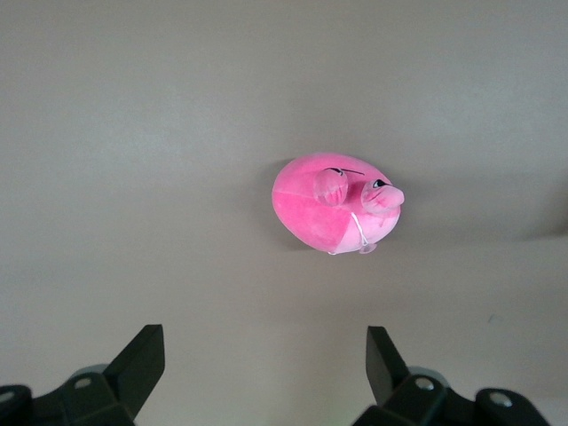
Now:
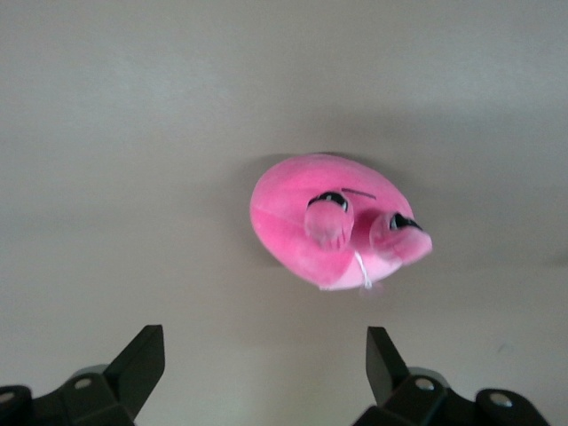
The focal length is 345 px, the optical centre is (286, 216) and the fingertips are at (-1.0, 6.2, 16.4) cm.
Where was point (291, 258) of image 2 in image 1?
[305, 228]
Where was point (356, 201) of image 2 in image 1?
[349, 175]
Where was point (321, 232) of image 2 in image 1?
[325, 189]
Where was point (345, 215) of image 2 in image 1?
[341, 177]
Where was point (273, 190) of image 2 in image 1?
[289, 176]
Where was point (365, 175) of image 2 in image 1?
[356, 161]
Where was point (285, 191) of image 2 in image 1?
[298, 175]
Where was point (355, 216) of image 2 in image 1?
[349, 185]
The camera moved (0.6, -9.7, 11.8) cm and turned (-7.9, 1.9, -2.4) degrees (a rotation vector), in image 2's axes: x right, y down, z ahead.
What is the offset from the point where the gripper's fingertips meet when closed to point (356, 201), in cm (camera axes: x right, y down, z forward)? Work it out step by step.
Match in image 1: (349, 175)
Lens distortion: small
Without the rotation = (349, 175) rotated by (7.9, -1.9, 2.4) degrees = (341, 129)
Disparity in y = 129 - 201 = -72 px
Pixels from centre = 129 - 216 = -87 px
Depth = (focal length × move down - pixels from centre × move ahead) / disparity = (345 × (-9.7) - (-87) × 11.8) / (-72) = (-3346.5 - (-1026.6)) / (-72) = -2319.9 / (-72) = 32.2 cm
Right of the camera = (x - centre x) × depth / focal length = (356 - 286) × 32.2 / 345 = 6.5 cm
Down from the camera = (y - centre y) × depth / focal length = (201 - 216) × 32.2 / 345 = -1.4 cm
From the fingertips = (right, down, depth) - fingertips = (6.5, -1.4, 32.2) - (-1.0, 6.2, 16.4) = (7.5, -7.6, 15.8) cm
Between the fingers? no
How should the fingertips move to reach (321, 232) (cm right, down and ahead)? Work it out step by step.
Match in image 1: (325, 189)
Lens distortion: small
Without the rotation = (325, 189) rotated by (7.9, -1.9, 2.4) degrees = (316, 142)
Disparity in y = 142 - 232 = -90 px
Pixels from centre = 142 - 216 = -74 px
Depth = (focal length × move down - pixels from centre × move ahead) / disparity = (345 × (-9.7) - (-74) × 11.8) / (-90) = (-3346.5 - (-873.2)) / (-90) = -2473.3 / (-90) = 27.5 cm
Right of the camera = (x - centre x) × depth / focal length = (321 - 286) × 27.5 / 345 = 2.8 cm
Down from the camera = (y - centre y) × depth / focal length = (232 - 216) × 27.5 / 345 = 1.3 cm
From the fingertips = (right, down, depth) - fingertips = (2.8, 1.3, 27.5) - (-1.0, 6.2, 16.4) = (3.8, -4.9, 11.1) cm
Between the fingers? no
